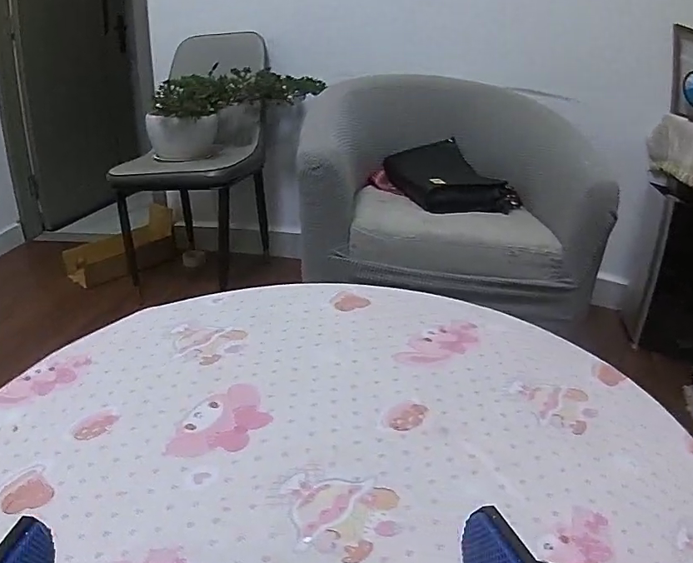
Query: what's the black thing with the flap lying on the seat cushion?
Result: looks like a black bag
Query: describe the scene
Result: An indoor room with a round table in the foreground, covered in a white cloth with pink cartoon prints. Behind it are a grey armchair with a black bag on it and a grey chair holding a potted plant. There's a dark door at the left, a reddish-brown floor, and two blue gripper tips at the bottom edge.
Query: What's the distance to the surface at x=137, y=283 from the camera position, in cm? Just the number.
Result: 150.2
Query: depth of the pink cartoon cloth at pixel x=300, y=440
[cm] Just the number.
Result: 26.9
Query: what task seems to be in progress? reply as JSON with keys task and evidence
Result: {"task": "unclear", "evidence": "gripper tips are over a table with no objects visible on it, and nothing is seen being held"}
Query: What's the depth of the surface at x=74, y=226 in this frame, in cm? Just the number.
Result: 232.1
